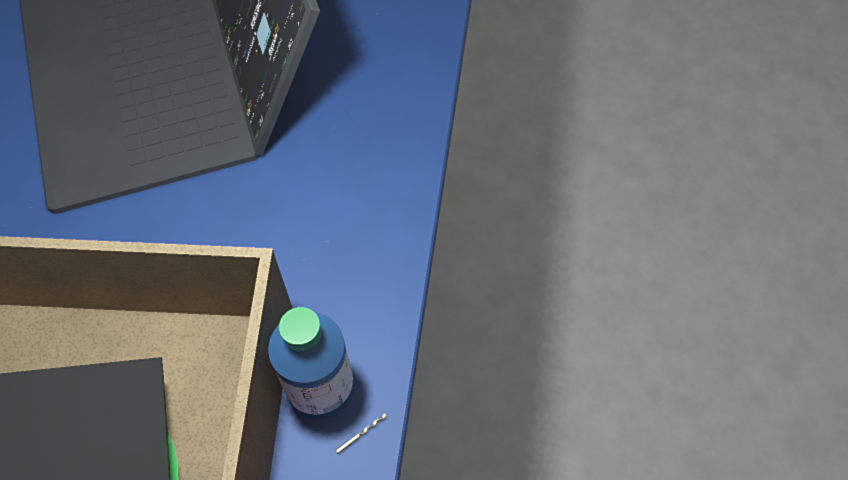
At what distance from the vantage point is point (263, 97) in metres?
0.841

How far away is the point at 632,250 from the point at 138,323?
1.240 m

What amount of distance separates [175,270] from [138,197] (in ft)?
0.580

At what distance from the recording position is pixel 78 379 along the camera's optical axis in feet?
2.267

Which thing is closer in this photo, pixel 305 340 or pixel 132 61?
pixel 305 340

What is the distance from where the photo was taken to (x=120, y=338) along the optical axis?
30.81 inches

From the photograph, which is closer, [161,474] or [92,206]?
[161,474]

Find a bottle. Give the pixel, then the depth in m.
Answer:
[312,363], 0.659 m

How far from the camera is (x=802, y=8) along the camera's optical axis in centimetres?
214.4

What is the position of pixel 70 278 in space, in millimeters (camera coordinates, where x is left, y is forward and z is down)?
(304, 743, 33)

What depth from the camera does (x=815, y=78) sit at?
203.4 cm

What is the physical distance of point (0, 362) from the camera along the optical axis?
30.42 inches

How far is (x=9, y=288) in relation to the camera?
2.521 feet

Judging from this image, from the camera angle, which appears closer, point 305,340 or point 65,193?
point 305,340

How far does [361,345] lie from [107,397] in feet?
0.716

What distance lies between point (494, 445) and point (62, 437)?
1060 mm

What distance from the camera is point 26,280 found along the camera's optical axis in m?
0.752

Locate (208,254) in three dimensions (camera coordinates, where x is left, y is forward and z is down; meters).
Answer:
(0.172, 0.690, 0.012)
